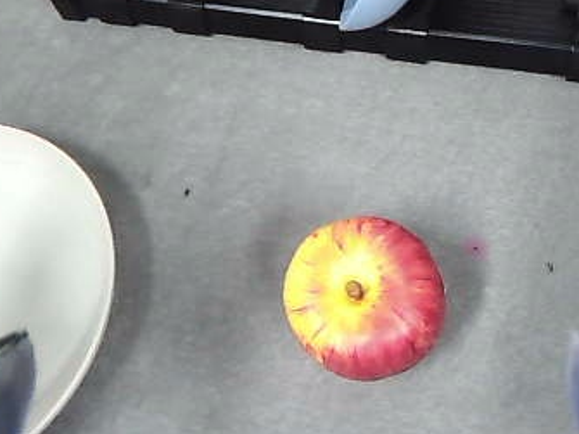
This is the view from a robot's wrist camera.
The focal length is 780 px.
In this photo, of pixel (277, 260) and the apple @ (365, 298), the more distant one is pixel (277, 260).
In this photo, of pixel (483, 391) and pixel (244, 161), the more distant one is pixel (244, 161).
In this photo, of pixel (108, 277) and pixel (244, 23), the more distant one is pixel (244, 23).
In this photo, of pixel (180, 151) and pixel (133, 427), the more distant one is pixel (180, 151).
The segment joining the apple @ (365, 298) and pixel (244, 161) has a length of 13.7 centimetres.
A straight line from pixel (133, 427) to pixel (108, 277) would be 7.4 centimetres long.
